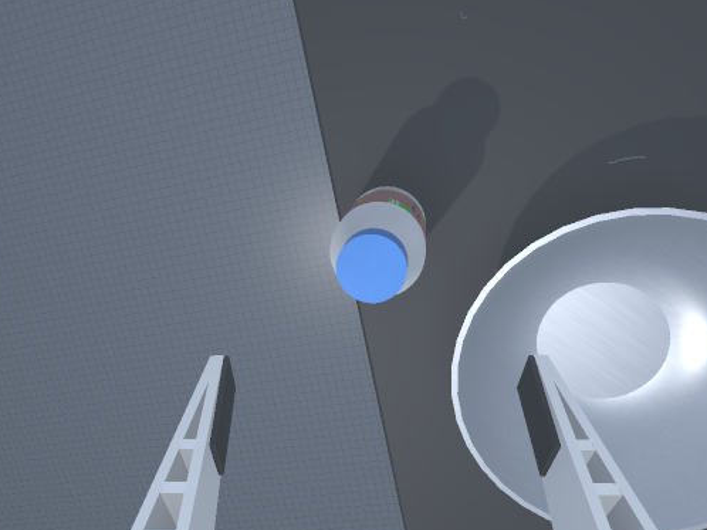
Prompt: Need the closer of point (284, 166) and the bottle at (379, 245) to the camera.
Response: the bottle at (379, 245)

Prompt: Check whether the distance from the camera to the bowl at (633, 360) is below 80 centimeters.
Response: yes

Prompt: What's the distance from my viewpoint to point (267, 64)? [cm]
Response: 96.5 centimeters

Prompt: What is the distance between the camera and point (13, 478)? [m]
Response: 1.255 meters

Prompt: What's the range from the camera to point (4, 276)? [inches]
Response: 44.4 inches

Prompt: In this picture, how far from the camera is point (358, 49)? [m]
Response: 0.316 meters

